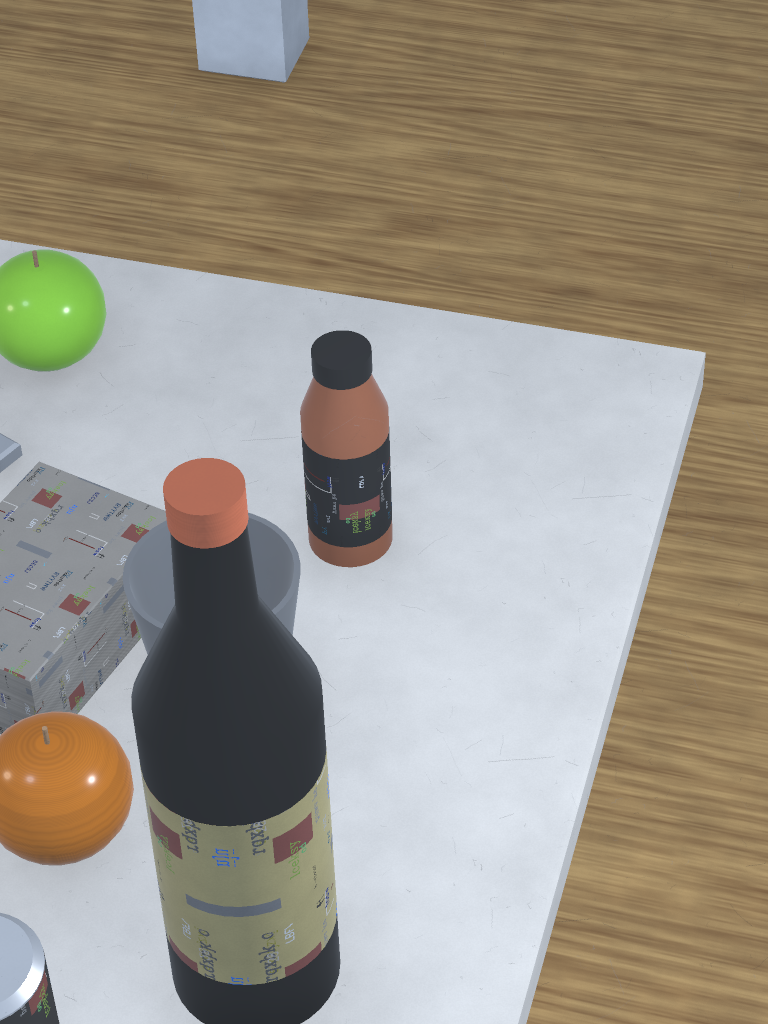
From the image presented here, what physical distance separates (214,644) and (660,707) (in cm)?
131.5

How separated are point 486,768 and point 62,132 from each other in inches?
71.45

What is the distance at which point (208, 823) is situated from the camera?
0.95 m

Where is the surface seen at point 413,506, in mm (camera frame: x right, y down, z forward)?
(16, -3, 1290)

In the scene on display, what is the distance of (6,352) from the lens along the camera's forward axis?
4.421 feet

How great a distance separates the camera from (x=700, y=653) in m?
2.22

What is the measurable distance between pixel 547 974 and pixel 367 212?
103.5cm

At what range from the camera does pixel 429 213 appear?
270.1 centimetres

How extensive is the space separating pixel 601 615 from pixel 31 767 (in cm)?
31.3

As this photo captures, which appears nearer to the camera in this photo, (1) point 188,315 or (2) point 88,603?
(2) point 88,603

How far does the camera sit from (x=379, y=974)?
3.536 feet

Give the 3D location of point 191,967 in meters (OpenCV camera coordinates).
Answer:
(-0.083, 0.196, 1.034)

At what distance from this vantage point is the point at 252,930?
1001mm

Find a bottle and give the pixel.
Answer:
[235,775]

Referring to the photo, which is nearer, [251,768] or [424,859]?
[251,768]

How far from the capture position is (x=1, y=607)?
1.17 meters

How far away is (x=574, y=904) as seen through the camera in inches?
79.71

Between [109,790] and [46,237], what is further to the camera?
[46,237]
